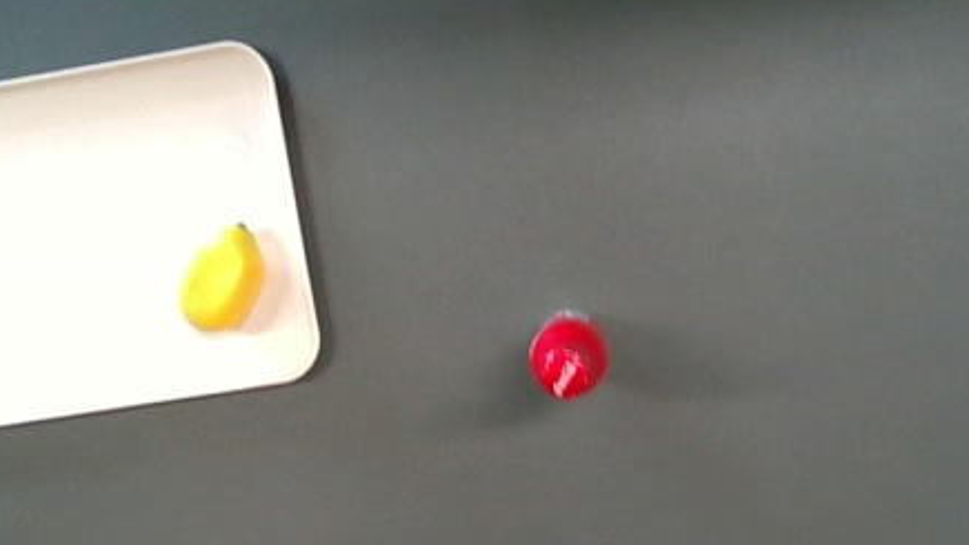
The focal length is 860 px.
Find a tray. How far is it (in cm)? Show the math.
Pixel: (23, 221)
Opposite edges: (38, 77), (97, 410)
Apparent size = √((97 - 38)² + (410 - 77)²) = 338 px
Physical size ≈ 27.0 cm
Depth = focal length × physical size / apparent size = 860 × 27.0 / 338 = 68.7 cm
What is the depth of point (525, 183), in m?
0.672
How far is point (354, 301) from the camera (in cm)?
68.3
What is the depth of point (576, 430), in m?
0.688
